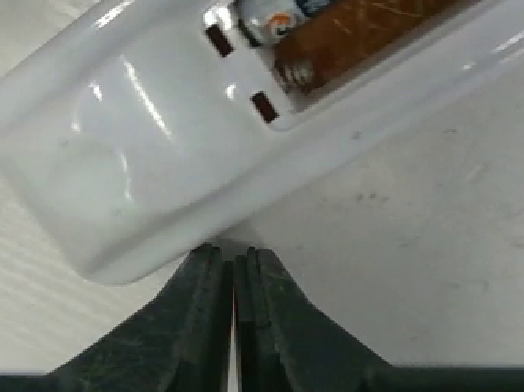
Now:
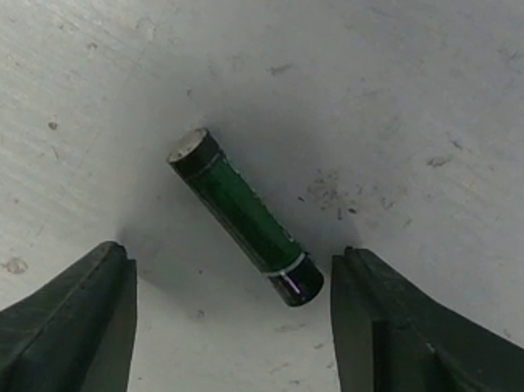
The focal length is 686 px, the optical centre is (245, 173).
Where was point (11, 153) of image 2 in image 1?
out of view
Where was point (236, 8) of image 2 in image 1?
out of view
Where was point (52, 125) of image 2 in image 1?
out of view
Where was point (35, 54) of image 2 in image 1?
out of view
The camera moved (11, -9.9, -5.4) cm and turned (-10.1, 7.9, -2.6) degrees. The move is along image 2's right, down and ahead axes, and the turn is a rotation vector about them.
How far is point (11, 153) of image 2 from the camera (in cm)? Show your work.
In image 1: out of view, so can't triangulate
Estimated depth: about 14.2 cm
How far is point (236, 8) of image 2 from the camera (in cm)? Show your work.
In image 1: out of view, so can't triangulate
Estimated depth: about 12.3 cm
